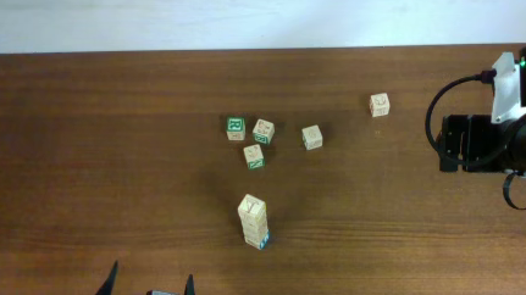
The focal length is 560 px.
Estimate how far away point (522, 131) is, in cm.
57.7
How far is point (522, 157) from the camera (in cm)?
57.6
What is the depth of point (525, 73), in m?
0.552
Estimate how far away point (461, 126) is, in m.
0.657
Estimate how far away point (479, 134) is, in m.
0.641
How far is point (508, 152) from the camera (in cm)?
60.1
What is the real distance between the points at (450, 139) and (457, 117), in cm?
2.6
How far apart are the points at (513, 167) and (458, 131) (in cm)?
7.9
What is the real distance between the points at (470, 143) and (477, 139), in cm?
1.0
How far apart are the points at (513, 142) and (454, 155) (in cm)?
8.7
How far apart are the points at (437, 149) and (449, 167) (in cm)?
6.1
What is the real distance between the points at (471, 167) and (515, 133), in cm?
6.5
